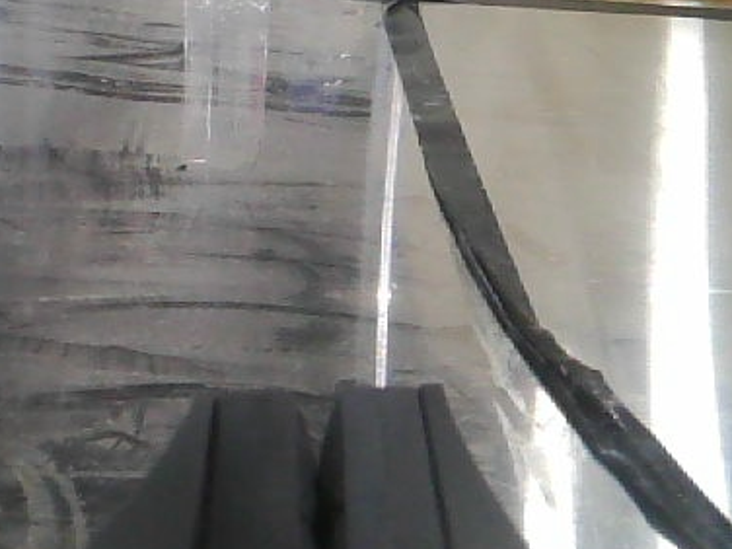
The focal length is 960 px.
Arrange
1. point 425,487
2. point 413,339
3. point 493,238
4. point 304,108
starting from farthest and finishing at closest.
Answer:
point 304,108
point 493,238
point 413,339
point 425,487

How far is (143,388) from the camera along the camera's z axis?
19.5 centimetres

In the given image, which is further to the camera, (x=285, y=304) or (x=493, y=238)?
(x=493, y=238)

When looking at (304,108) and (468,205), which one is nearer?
(468,205)

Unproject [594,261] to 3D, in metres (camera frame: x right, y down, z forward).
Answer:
(0.060, -0.004, 0.256)

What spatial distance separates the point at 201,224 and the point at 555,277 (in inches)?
3.62

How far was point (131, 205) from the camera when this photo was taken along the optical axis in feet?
0.824

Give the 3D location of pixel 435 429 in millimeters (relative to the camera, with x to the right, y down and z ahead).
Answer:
(7, 15, 97)

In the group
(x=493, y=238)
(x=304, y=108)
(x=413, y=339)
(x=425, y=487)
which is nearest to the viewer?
(x=425, y=487)

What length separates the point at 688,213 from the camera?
11.17 inches

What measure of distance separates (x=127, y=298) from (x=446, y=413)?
0.135 m

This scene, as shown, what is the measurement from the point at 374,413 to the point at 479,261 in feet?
0.504

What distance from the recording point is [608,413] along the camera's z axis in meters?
0.205

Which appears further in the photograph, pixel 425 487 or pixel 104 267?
pixel 104 267

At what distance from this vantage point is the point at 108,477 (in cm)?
17.5

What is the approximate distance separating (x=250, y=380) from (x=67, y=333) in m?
0.042

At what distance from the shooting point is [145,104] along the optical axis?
302 millimetres

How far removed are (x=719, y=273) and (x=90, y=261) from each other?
16.1 centimetres

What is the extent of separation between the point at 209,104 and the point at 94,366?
0.133m

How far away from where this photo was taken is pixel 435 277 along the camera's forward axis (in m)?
0.241

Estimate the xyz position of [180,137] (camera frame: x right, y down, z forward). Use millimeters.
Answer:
(-56, -42, 286)

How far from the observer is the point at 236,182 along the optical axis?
269 mm

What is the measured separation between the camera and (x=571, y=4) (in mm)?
420
